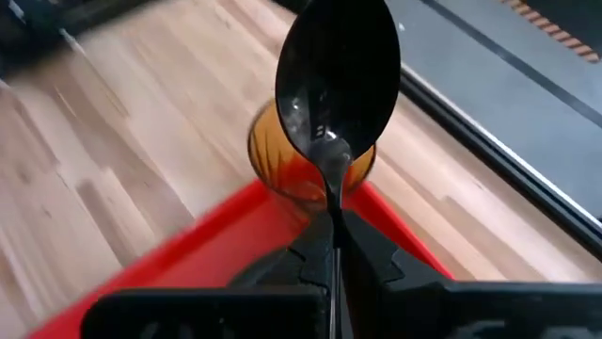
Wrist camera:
[request] How much farther off is the surface at (88, 46) than the surface at (54, 297)? Answer in a sentence.
[reply] How much farther the surface at (88, 46) is than the surface at (54, 297) from the camera: 139 mm.
[request] Find the depth of the surface at (116, 285). Answer in a sentence.
[reply] The camera is separated from the surface at (116, 285) by 305 mm.
[request] Which of the two, the spoon @ (337, 85) or the surface at (521, 118), is further from the camera? Answer in a sentence.
[reply] Between the surface at (521, 118) and the spoon @ (337, 85), the one that lies farther from the camera is the surface at (521, 118).
